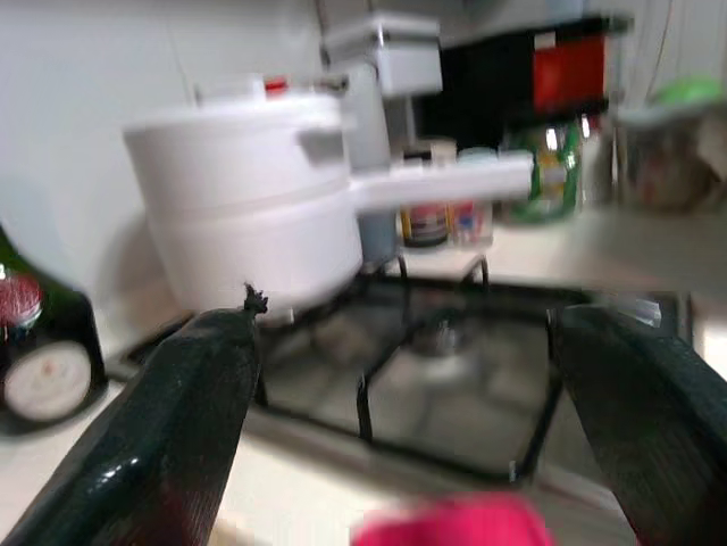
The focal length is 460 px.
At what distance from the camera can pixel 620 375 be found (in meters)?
0.075

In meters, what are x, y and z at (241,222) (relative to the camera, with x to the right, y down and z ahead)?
(-0.096, -0.039, 0.353)

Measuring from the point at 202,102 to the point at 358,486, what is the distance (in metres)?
0.333

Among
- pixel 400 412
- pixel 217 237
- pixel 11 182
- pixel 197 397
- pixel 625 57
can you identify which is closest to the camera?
pixel 197 397

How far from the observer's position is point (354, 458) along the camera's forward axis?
10.56 inches

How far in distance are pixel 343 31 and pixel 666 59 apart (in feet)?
2.486

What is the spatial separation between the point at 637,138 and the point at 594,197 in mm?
105

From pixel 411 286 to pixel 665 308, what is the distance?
231mm

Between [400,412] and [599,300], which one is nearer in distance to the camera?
[400,412]

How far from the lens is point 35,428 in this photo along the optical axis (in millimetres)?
353

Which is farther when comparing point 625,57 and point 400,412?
point 625,57

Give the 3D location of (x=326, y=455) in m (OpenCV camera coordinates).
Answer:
(-0.025, 0.110, 0.279)

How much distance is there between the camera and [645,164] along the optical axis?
2.040 ft

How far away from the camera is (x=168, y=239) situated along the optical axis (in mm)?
368

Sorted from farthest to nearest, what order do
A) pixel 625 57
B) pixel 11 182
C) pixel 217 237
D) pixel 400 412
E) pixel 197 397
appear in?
1. pixel 625 57
2. pixel 11 182
3. pixel 217 237
4. pixel 400 412
5. pixel 197 397

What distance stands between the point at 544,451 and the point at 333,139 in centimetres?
28.0

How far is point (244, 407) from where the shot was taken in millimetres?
86

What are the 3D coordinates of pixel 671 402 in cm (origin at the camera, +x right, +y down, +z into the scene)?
(4.2, 1.8, 6.3)

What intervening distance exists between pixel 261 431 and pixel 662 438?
0.280 m

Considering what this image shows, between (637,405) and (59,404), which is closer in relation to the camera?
(637,405)

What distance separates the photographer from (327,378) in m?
0.352

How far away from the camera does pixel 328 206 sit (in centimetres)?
39.1

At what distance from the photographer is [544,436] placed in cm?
25.3
